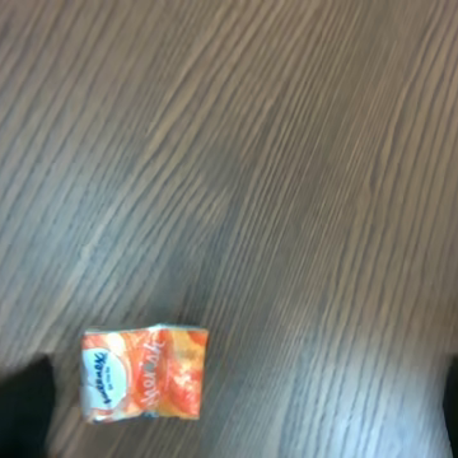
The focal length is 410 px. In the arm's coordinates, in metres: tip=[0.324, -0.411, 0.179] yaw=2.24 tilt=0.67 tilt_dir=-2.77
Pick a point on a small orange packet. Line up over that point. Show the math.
Small orange packet: pixel (143, 363)
Spot straight below the gripper: (181, 332)
Offset right in the picture ~ -0.022 m
Offset up in the picture ~ -0.017 m
Picture right, in the arm's axes = (cos(yaw), sin(yaw)) = (cos(2.24), sin(2.24)) = (-0.620, 0.784)
Picture up, in the arm's axes = (-sin(yaw), cos(yaw)) = (-0.784, -0.620)
Move = offset right * picture right + offset up * picture up = -0.022 * (-0.620, 0.784) + (-0.017) * (-0.784, -0.620) = (0.027, -0.007) m
Goal = tip + move = (0.324, -0.411) + (0.027, -0.007) = (0.351, -0.418) m
Distance to move = sqrt(0.027**2 + (-0.007)**2) = 0.028 m
Lined up already (within 0.02 m)? 0.028 >= 0.02, so no
